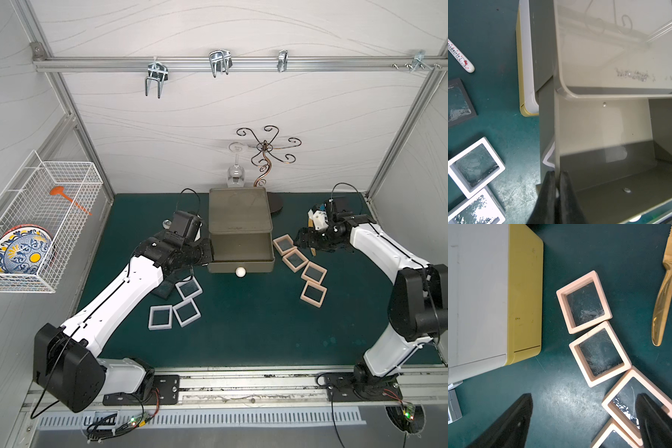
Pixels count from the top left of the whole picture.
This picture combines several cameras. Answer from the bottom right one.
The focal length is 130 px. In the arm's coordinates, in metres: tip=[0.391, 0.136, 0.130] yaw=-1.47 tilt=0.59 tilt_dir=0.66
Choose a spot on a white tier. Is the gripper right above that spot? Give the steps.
White tier: pixel (471, 294)
Spot straight below the gripper: (608, 366)
Error right in the image ≈ -0.115 m
Error up in the image ≈ 0.083 m
Image right, in the arm's axes = (cos(yaw), sin(yaw)) = (cos(-1.47), sin(-1.47)) = (0.101, -0.995)
Image up, in the arm's axes = (-sin(yaw), cos(yaw)) = (0.995, 0.101)
Move = error right · image right + error up · image up = -0.115 · (0.101, -0.995) + 0.083 · (0.995, 0.101) = (0.071, 0.123) m
Target = tip + move = (0.391, 0.136) + (0.071, 0.123) = (0.462, 0.259) m
Distance to move = √(0.071² + 0.123²) = 0.142 m
Lined up (within 0.02 m)? 0.142 ≥ 0.02, so no
